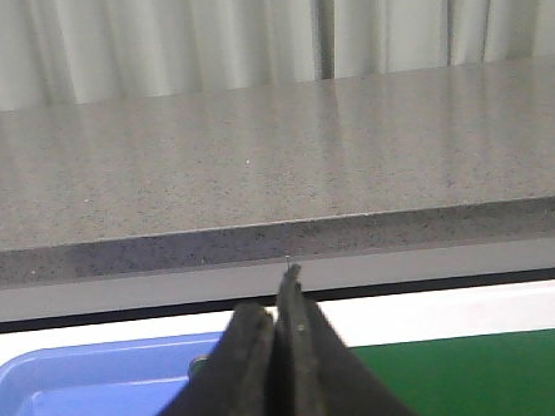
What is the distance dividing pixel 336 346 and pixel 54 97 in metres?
1.250

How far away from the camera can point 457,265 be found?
632 mm

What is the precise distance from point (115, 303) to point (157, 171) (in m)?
0.204

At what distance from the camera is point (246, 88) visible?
3.888 ft

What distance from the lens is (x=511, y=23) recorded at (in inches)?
45.82

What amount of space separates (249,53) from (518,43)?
518mm

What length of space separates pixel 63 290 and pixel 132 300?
0.070m

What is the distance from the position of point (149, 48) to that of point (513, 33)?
27.20 inches

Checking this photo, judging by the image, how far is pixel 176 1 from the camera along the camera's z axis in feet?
3.722

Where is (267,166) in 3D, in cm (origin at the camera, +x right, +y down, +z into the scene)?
(-1.3, -5.2, 76.5)

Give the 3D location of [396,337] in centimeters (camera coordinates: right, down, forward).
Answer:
(11.0, 12.0, 57.2)

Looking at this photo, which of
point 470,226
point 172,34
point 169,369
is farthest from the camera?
point 172,34

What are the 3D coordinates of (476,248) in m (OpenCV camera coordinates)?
(0.201, 0.041, 0.624)

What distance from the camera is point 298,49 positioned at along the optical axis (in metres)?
1.166

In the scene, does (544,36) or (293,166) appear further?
(544,36)

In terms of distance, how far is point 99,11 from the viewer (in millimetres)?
1159

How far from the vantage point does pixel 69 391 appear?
0.541 meters

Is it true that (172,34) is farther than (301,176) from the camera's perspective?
Yes

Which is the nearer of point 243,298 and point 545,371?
point 545,371

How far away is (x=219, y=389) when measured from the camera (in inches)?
3.40

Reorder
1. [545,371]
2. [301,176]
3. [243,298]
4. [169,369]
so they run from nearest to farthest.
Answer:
[545,371] → [169,369] → [243,298] → [301,176]

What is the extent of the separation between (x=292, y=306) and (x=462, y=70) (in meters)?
1.109

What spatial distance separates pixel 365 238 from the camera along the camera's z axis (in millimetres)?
611
